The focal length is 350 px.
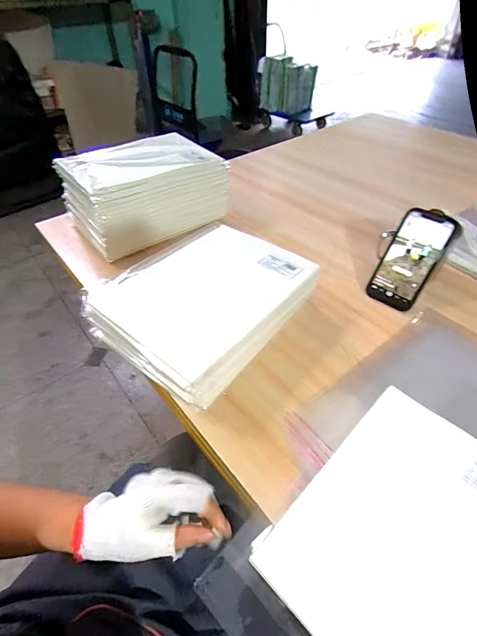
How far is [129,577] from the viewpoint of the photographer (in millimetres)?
425

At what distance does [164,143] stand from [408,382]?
62.5cm

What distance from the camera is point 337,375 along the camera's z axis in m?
0.47

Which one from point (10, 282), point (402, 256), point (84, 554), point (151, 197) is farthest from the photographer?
point (10, 282)

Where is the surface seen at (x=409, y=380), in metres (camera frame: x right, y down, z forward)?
(0.221, 0.081, 0.447)

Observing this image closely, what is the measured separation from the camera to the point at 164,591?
428 mm

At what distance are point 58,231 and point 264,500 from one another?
2.190 ft

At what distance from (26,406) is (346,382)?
54.19 inches

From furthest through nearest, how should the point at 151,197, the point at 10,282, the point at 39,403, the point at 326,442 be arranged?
the point at 10,282
the point at 39,403
the point at 151,197
the point at 326,442

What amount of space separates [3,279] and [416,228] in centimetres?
202.7

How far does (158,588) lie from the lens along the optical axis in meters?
0.43

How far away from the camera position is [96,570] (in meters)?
0.43

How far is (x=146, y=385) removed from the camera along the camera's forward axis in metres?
1.43

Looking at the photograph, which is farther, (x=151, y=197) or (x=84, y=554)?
(x=151, y=197)

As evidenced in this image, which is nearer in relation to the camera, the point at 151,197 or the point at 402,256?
the point at 402,256

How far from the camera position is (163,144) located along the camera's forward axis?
0.69 metres

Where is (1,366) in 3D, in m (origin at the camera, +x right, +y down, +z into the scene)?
(-1.050, 0.214, 1.536)

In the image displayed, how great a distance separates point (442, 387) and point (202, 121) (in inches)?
99.67

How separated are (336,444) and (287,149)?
0.87m

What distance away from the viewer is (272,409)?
0.43 metres

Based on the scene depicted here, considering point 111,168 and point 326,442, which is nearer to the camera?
point 326,442

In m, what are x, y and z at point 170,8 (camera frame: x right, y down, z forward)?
(-0.397, -1.797, 2.016)

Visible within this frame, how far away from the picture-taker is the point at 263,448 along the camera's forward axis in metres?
0.40
